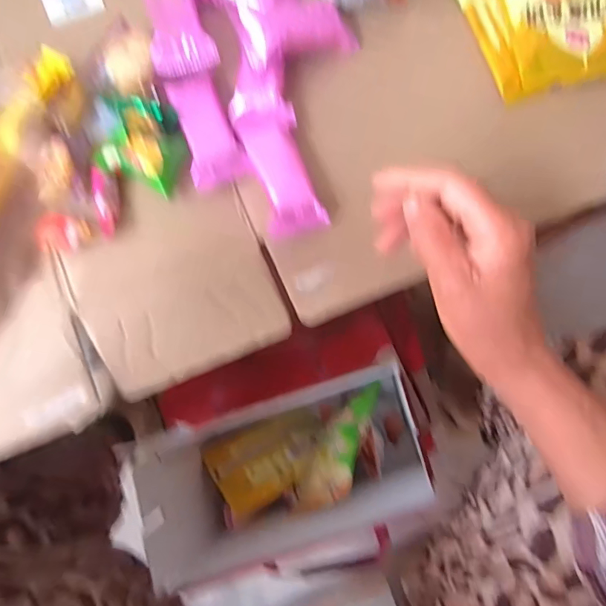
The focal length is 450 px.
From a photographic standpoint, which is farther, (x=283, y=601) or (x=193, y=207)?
(x=283, y=601)

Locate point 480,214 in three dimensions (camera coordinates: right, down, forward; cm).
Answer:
(9.3, -4.7, 22.6)

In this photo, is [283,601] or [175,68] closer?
[175,68]

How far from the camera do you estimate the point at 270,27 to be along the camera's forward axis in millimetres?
329

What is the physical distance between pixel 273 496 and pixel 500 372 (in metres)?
0.38

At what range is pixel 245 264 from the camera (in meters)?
0.35

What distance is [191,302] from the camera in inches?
13.93

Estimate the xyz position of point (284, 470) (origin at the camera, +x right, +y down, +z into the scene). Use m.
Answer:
(-0.018, 0.202, 0.554)

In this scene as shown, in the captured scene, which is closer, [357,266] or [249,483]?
[357,266]

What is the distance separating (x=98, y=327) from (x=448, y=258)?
256 mm

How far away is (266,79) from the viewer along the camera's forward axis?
13.42 inches

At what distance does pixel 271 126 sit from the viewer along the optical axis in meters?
0.34

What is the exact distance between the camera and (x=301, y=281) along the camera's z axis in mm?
341

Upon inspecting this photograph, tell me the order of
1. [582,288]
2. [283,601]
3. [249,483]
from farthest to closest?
[582,288], [283,601], [249,483]

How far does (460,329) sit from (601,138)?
227mm

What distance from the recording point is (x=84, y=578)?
14.17 inches

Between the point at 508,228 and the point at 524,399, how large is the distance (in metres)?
0.10

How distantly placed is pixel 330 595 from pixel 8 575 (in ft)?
1.65

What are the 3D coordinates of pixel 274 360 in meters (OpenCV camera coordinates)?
(-0.037, 0.084, 0.675)

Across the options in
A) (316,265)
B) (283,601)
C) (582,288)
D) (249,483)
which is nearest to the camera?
(316,265)

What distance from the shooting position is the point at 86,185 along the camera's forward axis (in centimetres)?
35.7

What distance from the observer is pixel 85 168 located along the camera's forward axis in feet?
1.18

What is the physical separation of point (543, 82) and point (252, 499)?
0.51 m
